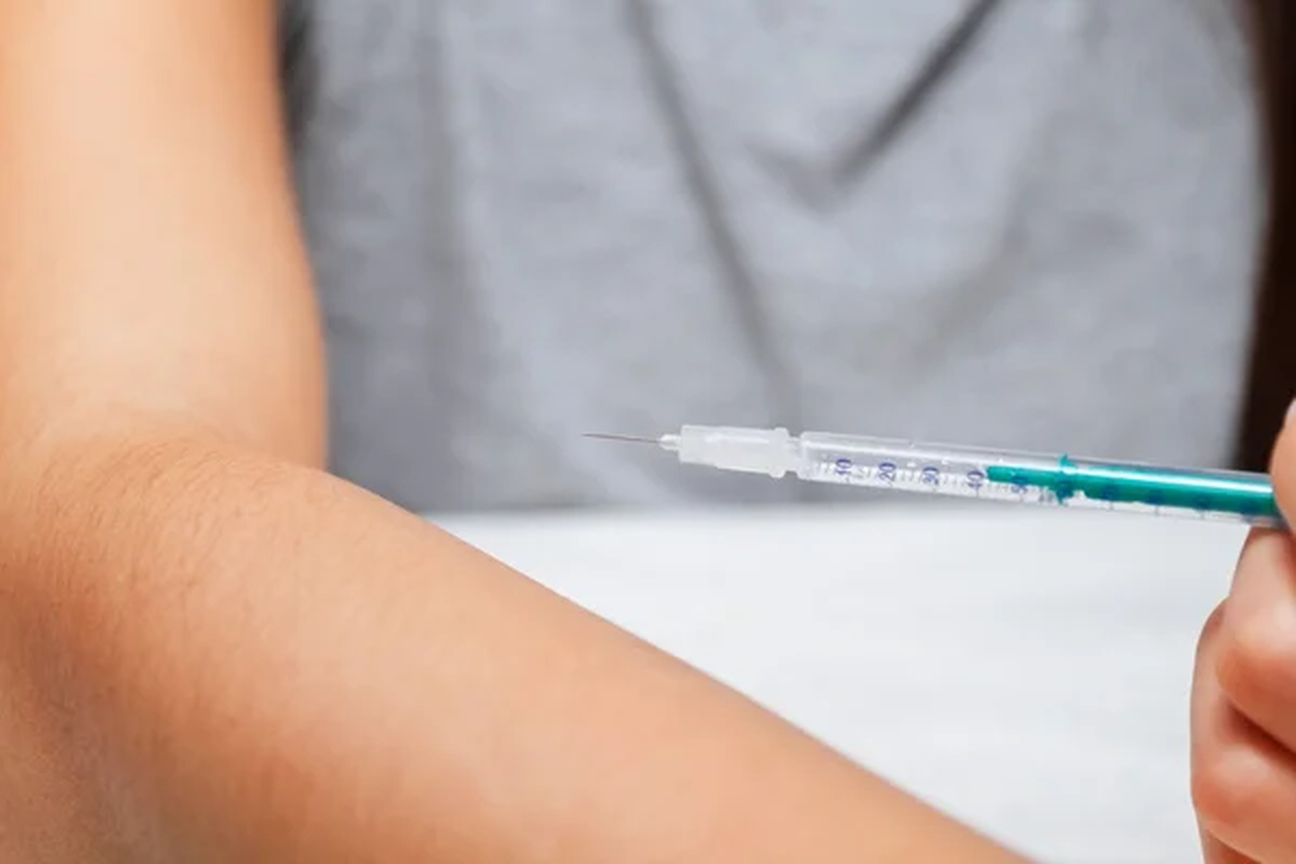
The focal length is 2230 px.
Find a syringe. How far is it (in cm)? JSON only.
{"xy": [981, 471], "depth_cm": 29.4}
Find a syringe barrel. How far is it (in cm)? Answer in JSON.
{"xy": [921, 467], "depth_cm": 29.7}
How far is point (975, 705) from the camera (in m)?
0.36
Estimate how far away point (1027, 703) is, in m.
0.36
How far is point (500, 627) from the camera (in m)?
0.27
